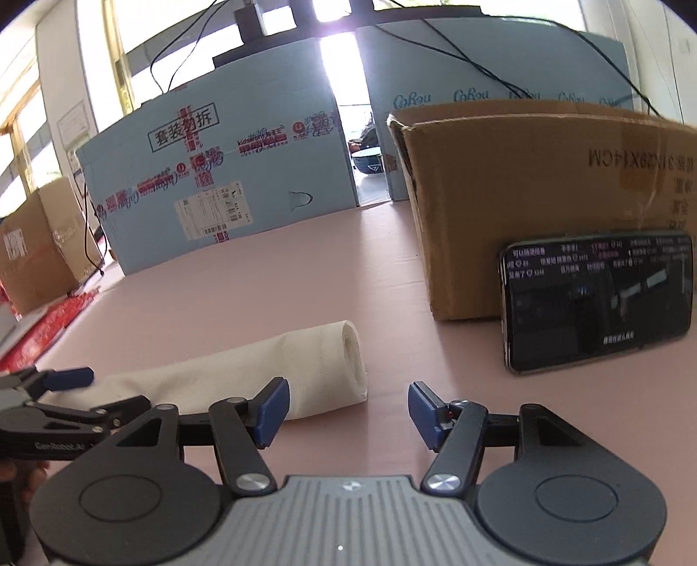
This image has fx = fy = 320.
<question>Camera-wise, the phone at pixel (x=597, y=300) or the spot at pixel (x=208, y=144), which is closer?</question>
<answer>The phone at pixel (x=597, y=300)</answer>
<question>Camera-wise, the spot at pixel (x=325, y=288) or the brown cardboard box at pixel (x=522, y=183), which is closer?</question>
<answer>The brown cardboard box at pixel (x=522, y=183)</answer>
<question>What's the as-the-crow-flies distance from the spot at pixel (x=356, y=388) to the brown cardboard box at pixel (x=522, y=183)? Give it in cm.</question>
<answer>~14.0 centimetres</answer>
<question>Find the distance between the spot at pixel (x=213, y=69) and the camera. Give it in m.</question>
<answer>~0.352 metres</answer>
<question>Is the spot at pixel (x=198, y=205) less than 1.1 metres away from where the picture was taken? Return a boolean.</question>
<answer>True</answer>
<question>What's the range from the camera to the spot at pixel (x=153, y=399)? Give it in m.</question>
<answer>~0.206 metres</answer>
